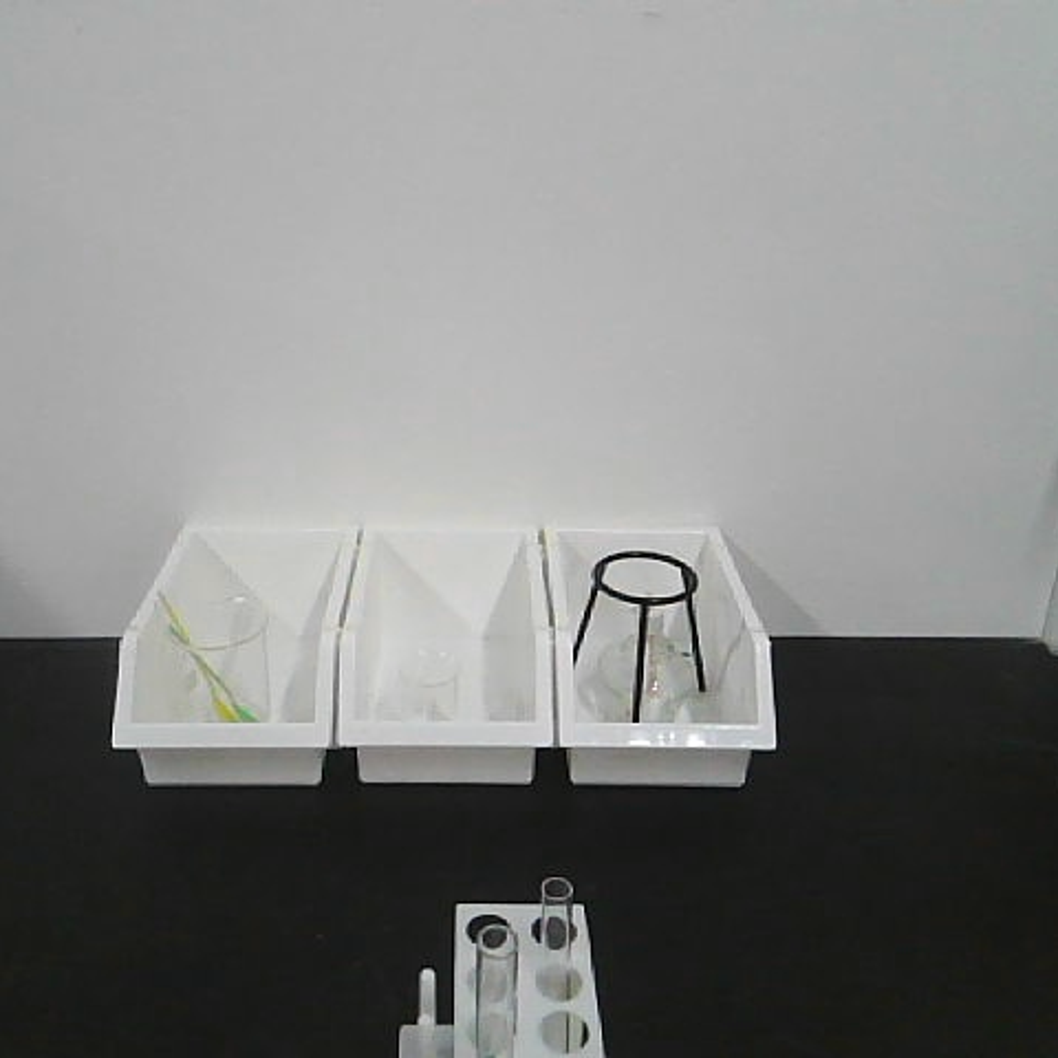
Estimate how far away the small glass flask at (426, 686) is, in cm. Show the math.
Opposite edges: (393, 686), (459, 686)
Real span ≈ 5.7 cm
Apparent span = 459 − 393 = 66 px
Focal length ≈ 1080 px
Depth = focal length × real span ÷ apparent span = 1080 × 5.7 ÷ 66 = 93.3 cm
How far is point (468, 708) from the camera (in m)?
0.90
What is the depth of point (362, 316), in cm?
88.1
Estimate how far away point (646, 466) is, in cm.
92.8
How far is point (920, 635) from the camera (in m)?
1.00
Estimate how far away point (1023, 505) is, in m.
0.95
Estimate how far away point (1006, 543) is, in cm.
96.6
